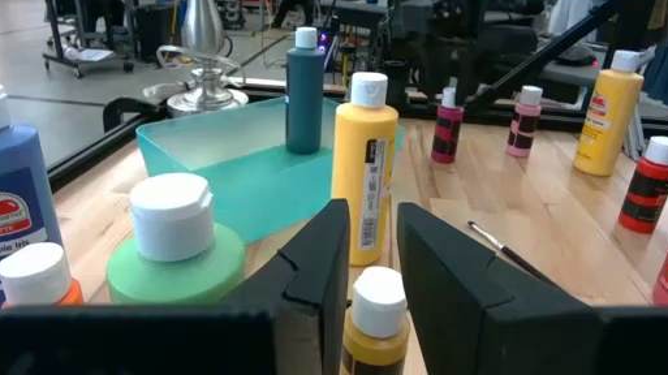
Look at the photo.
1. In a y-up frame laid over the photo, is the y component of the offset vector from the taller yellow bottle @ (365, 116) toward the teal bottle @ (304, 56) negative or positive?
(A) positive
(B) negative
A
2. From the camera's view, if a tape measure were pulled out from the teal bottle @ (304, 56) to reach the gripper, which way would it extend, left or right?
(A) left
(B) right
B
